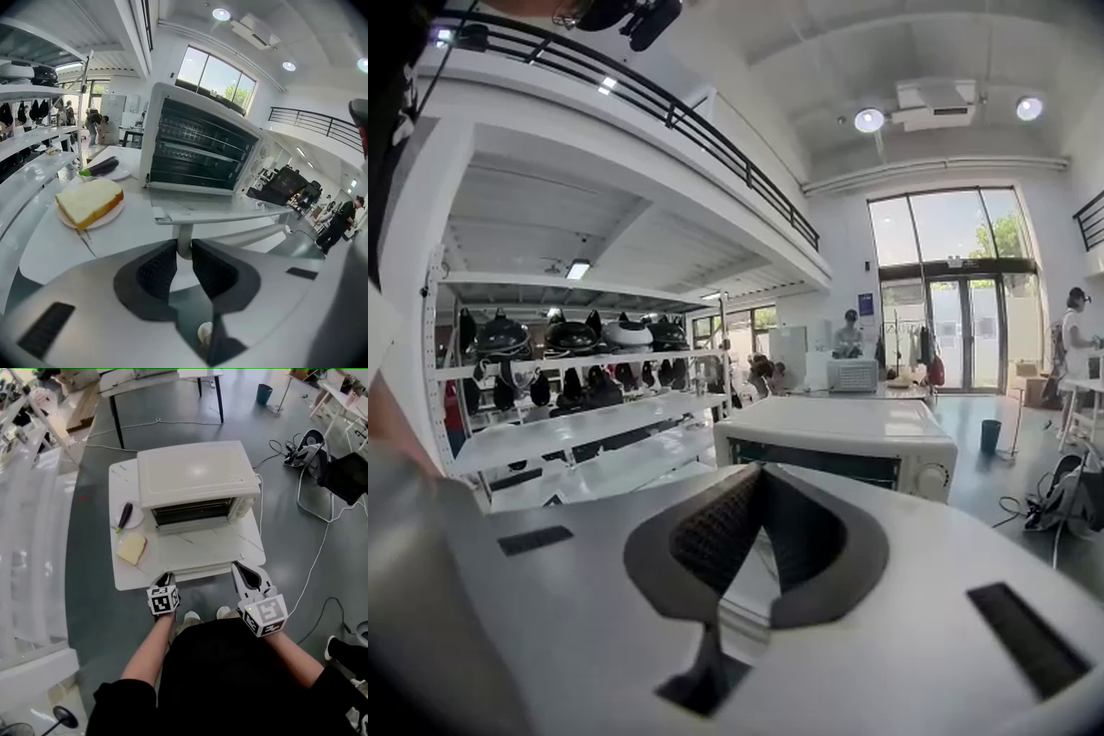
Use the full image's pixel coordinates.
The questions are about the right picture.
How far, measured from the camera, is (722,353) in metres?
1.96

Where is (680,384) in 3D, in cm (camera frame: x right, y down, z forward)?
(-60.7, 18.1, 236.5)

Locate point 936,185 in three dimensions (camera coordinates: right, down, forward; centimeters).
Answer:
(406.3, -388.9, 245.2)

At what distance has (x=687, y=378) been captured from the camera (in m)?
2.42

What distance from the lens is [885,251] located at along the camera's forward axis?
142.61 inches

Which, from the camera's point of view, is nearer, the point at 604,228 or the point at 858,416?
the point at 858,416

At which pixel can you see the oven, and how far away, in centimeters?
(842, 440), 29.7 centimeters

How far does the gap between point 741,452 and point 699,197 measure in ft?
6.49

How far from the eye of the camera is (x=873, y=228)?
366.2 cm

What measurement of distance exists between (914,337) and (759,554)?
4.57 metres

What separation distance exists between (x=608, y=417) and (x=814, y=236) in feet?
16.59

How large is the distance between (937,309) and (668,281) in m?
5.62

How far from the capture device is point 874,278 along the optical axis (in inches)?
145.58

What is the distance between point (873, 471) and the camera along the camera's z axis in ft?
0.96

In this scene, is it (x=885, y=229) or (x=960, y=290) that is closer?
(x=960, y=290)

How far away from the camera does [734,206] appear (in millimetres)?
1858

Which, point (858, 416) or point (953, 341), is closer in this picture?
point (858, 416)

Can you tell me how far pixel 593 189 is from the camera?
1553 mm
